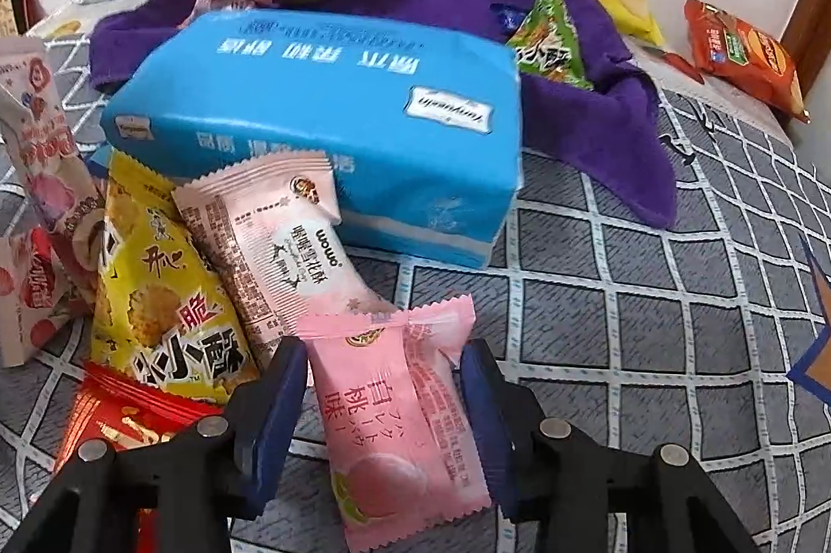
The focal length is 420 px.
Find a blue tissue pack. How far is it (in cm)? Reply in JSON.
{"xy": [415, 112], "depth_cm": 12.3}
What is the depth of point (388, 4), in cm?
28.7
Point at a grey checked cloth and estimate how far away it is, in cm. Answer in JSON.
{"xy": [646, 336], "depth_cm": 14.2}
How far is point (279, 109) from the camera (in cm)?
12.3
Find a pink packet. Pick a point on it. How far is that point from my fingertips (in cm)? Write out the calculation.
Where the fingertips would meet: at (387, 357), depth ~ 12.9 cm
Pink packet: at (265, 214), depth ~ 12.3 cm
Forward = object depth - fingertip depth = 12.3 - 12.9 = -0.6 cm
Right of the fingertips ~ -3.7 cm
Down from the fingertips ~ -4.5 cm
Total distance = sqrt(forward**2 + right**2 + down**2) = sqrt((-0.6)**2 + (-3.7)**2 + (-4.5)**2) = 5.9 cm
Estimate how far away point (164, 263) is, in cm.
10.4
